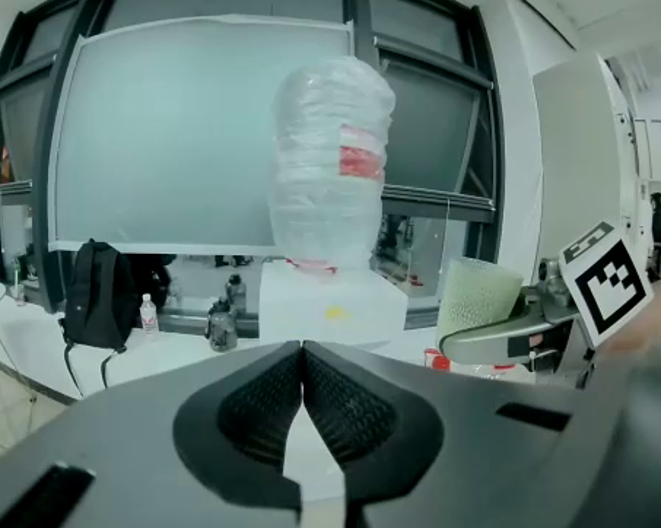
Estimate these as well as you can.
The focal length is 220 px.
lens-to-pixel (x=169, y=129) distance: 730 millimetres
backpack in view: YES
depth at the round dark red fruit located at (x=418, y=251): Not in view
